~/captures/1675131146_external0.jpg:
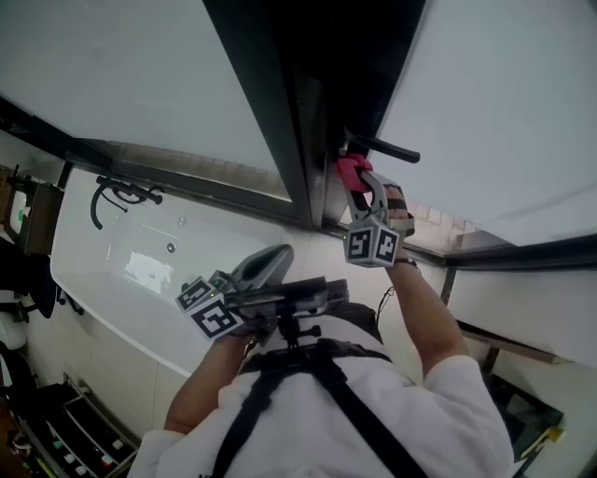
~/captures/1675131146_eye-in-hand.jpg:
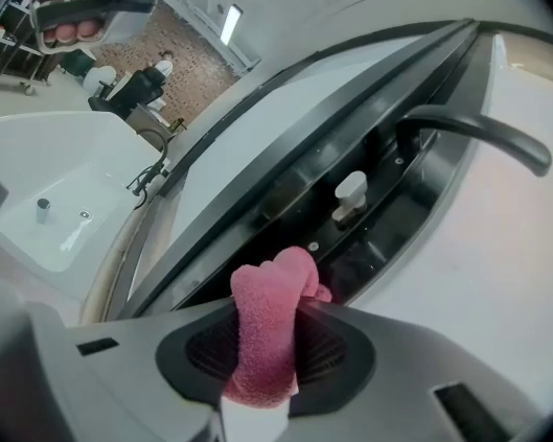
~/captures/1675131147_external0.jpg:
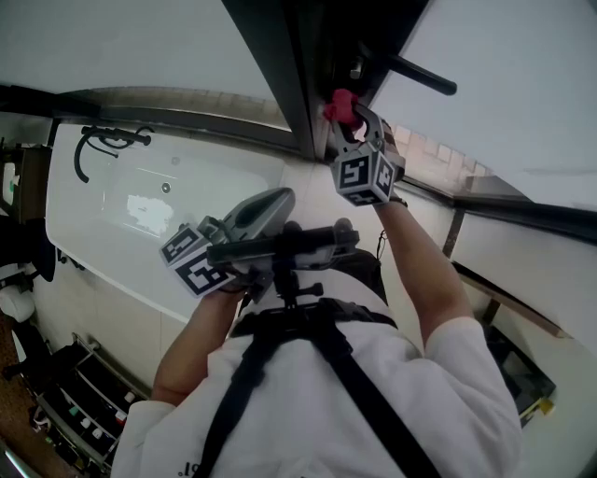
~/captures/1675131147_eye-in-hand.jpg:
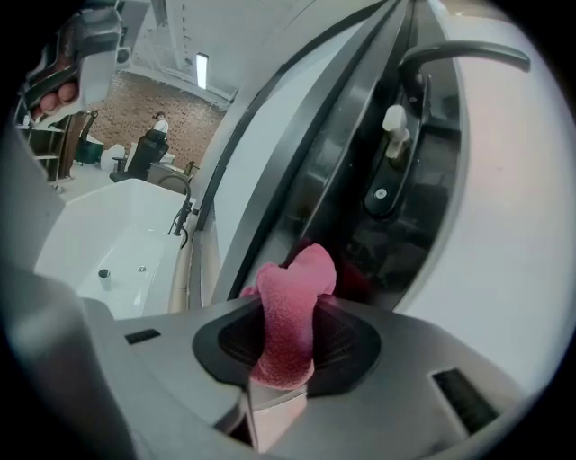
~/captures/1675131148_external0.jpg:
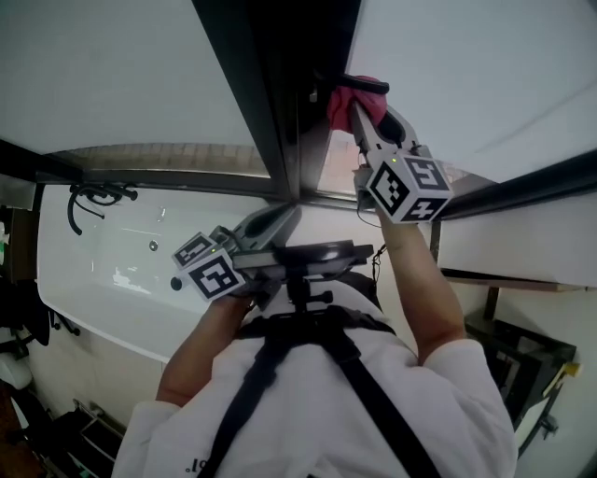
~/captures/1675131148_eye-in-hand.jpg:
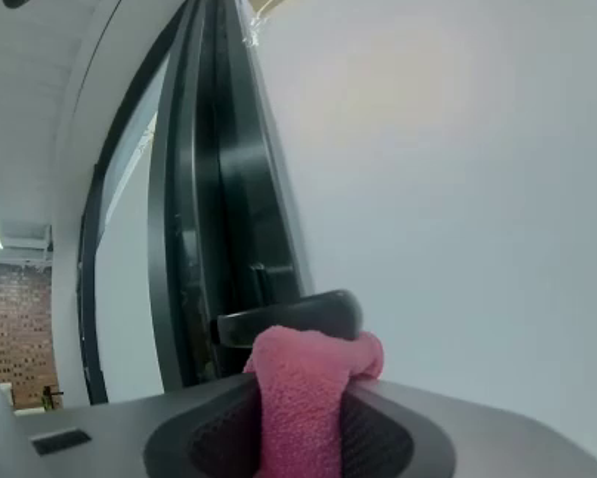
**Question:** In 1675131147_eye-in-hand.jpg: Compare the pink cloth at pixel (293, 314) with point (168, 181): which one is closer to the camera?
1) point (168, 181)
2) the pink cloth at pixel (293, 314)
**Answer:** 2

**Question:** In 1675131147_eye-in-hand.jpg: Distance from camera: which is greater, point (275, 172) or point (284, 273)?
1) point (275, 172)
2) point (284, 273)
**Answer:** 1

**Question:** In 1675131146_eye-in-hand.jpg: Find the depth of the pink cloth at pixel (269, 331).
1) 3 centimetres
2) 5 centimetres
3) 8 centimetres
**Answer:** 3

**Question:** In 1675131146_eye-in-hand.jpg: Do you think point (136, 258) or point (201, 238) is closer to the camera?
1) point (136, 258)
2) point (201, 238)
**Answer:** 2

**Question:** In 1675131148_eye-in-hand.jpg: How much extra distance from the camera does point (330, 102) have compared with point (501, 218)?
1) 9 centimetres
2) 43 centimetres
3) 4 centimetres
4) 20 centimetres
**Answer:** 1

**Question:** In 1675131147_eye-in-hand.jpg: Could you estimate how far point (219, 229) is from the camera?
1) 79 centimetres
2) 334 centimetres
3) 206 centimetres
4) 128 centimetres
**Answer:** 1

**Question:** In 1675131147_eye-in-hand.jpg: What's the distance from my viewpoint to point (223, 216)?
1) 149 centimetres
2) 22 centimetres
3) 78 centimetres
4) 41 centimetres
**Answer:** 3

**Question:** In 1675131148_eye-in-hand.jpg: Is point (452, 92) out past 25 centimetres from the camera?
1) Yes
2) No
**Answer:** 2

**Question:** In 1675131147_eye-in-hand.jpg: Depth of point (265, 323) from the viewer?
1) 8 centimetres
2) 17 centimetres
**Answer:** 1

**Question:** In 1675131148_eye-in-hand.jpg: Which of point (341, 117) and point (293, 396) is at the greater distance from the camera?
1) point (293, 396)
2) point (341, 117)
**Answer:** 2

